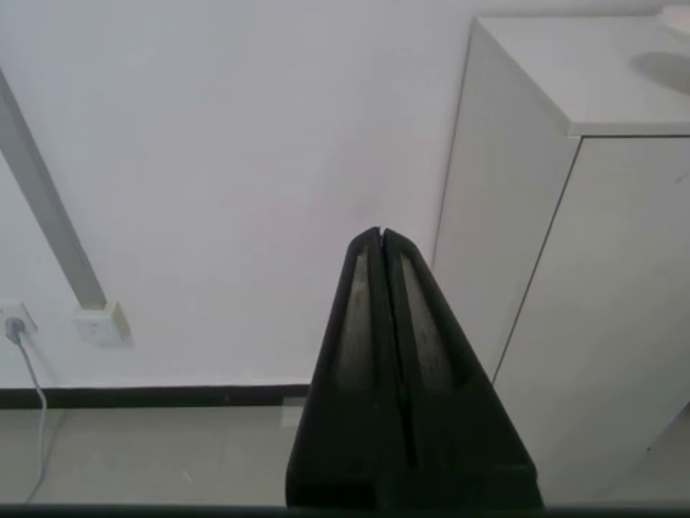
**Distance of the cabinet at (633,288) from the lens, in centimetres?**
Close to 46.1 centimetres.

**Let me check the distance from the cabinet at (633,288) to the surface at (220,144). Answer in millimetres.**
Estimated: 555 millimetres.

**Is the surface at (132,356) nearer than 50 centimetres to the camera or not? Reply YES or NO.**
NO

